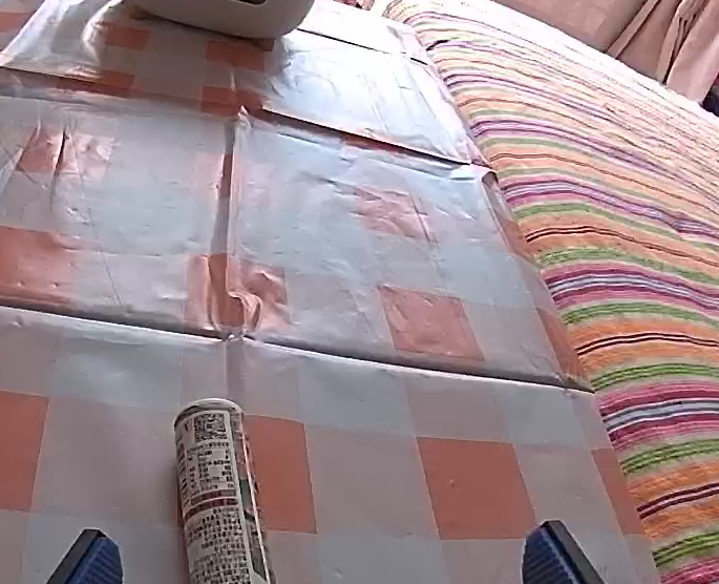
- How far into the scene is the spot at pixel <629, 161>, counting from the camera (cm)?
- Roughly 75.6 centimeters from the viewpoint.
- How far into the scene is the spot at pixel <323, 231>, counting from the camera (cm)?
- Roughly 40.1 centimeters from the viewpoint.
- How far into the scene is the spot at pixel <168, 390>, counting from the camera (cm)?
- Roughly 27.0 centimeters from the viewpoint.
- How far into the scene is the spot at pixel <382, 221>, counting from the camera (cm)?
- Roughly 43.5 centimeters from the viewpoint.
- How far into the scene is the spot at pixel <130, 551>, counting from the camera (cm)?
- Roughly 20.8 centimeters from the viewpoint.
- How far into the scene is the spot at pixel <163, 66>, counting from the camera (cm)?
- Roughly 50.8 centimeters from the viewpoint.
